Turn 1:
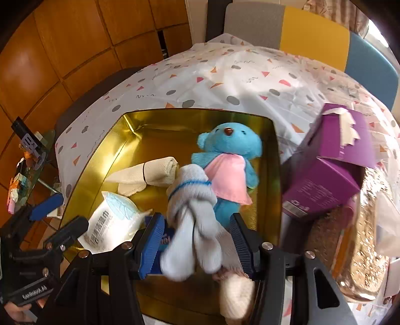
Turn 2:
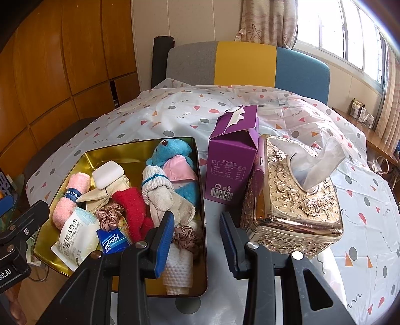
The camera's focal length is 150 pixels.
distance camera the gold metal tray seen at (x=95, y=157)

32.1 cm

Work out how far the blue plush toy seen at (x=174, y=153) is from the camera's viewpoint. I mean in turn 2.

26.4 cm

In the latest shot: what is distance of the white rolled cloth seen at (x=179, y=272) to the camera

13.6 cm

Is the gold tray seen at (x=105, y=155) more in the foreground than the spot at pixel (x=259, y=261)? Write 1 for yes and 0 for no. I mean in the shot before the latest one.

0

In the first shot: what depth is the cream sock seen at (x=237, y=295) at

11.3 cm

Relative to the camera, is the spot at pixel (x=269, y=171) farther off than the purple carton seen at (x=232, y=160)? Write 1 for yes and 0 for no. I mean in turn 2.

0

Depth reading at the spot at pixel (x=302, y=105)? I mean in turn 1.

29.3 cm

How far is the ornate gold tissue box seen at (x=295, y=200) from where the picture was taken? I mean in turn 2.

12.8 cm

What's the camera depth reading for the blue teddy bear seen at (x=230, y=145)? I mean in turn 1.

17.2 cm

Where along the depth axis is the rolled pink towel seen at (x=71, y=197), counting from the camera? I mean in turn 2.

21.6 cm

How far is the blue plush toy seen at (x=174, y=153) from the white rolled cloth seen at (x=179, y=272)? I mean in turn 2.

19.0 cm

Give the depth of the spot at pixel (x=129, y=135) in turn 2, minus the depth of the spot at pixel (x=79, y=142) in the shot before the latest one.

10.1 cm

